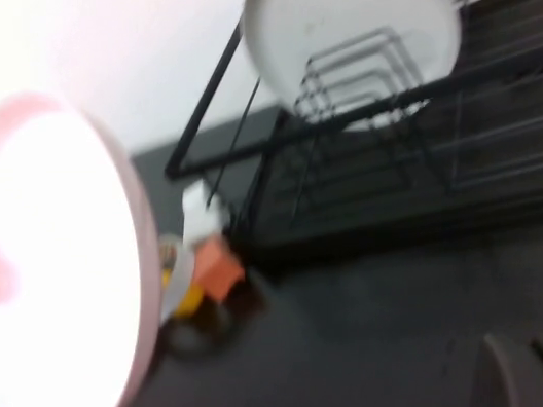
Tell me how far into the scene the surface at [471, 252] sits, measured from the camera.
=> 447 mm
How much more depth does the surface at [112, 108] have than the surface at [429, 274]?
=> 438 mm
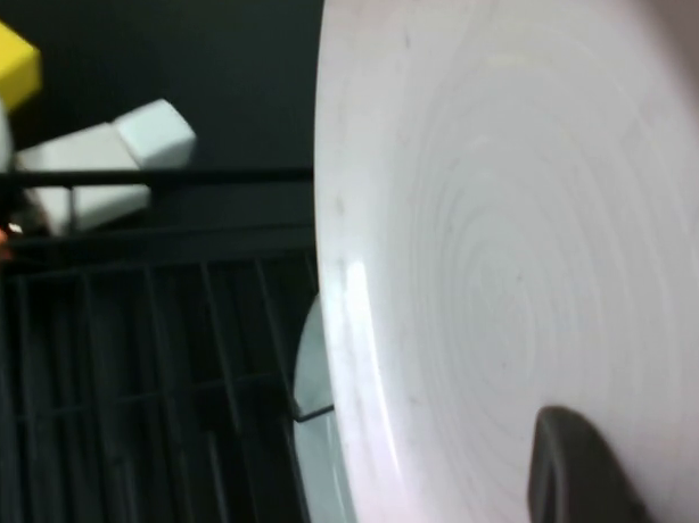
Tell me how far into the scene the surface at [565, 89] sits, measured from the camera.
=> 121 mm
How much more depth does the surface at [195, 14] have than the surface at [322, 165]?
=> 250 mm
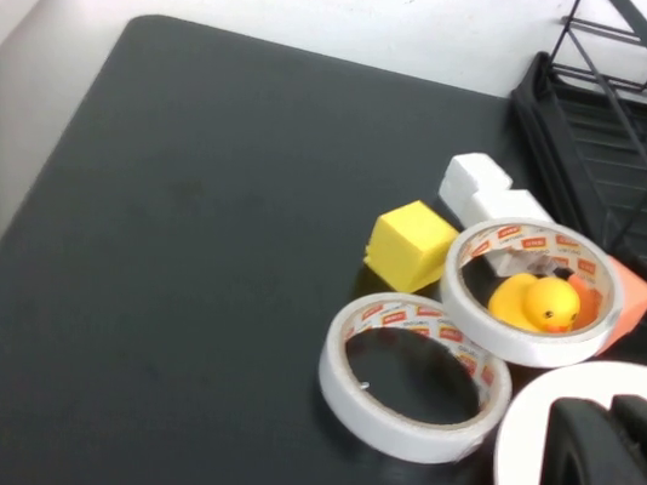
Tell me how far into the scene the surface at [253, 292] sits, measured from the camera.
=> 401 mm
How much more depth does the surface at [556, 69] have than the surface at [643, 411]?
=> 579 mm
